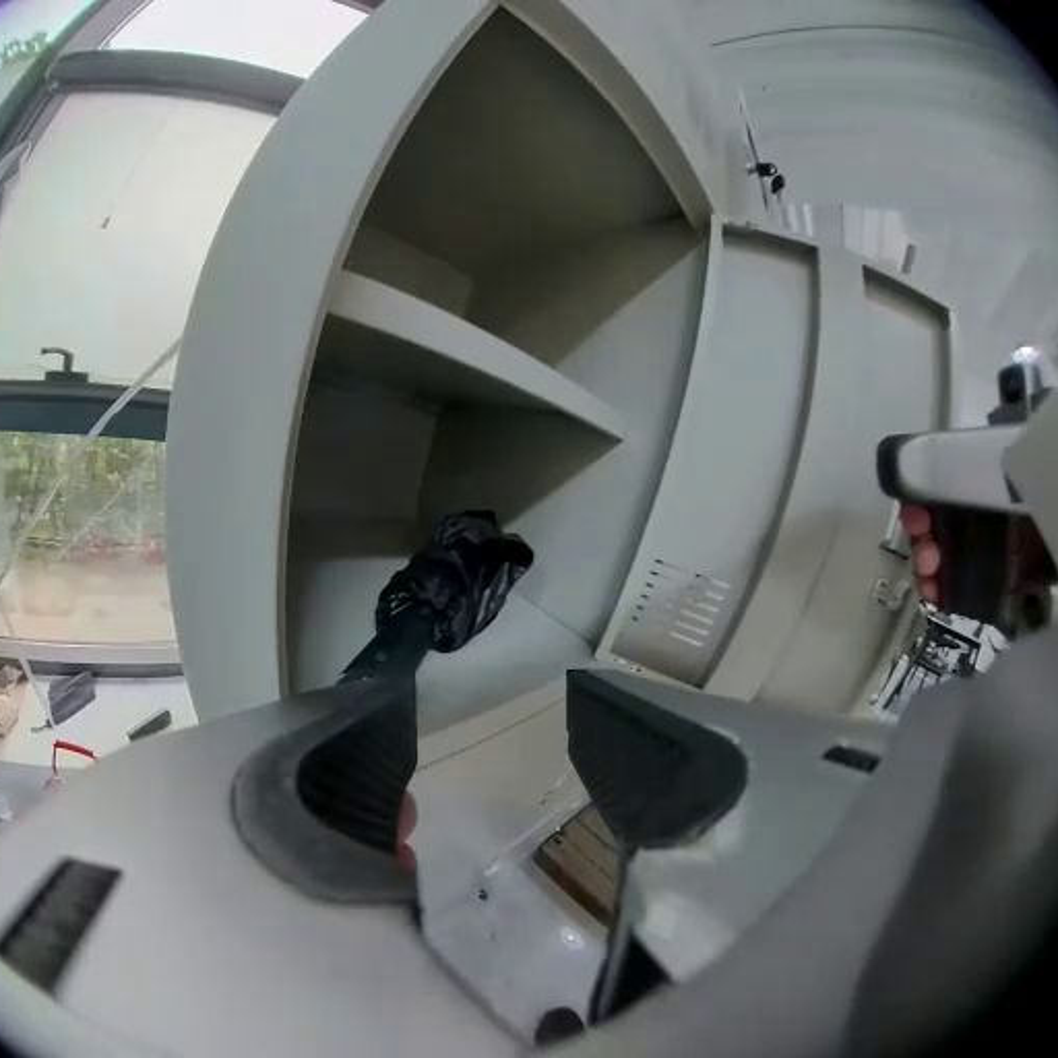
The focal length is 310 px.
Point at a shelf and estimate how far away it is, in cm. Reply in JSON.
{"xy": [461, 364], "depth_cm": 15.6}
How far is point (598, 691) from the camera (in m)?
0.074
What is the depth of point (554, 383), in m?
0.195
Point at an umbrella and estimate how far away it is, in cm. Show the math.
Location: (457, 579)
Edges: (392, 576), (465, 643)
Apparent span = √((465 - 392)² + (643 - 576)²) = 99 px
True span ≈ 7.2 cm
Depth = focal length · true span / apparent span = 310 · 7.2 / 99 = 22.5 cm
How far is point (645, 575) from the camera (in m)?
0.247
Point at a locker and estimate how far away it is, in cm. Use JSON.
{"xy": [244, 412], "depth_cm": 6.2}
